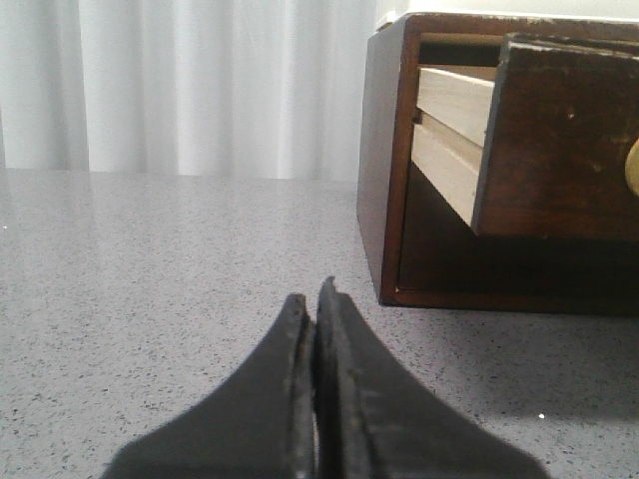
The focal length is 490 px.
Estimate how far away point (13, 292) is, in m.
0.38
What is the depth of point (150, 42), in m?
0.72
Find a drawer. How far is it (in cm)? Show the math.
Location: (522, 142)
Edges: (523, 236), (530, 34)
Size in the image = √((530 - 523)² + (236 - 34)²) = 202 px
Physical size ≈ 7.8 cm
Depth = focal length · physical size / size in the image = 490 · 7.8 / 202 = 18.9 cm
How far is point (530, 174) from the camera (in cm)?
19.5
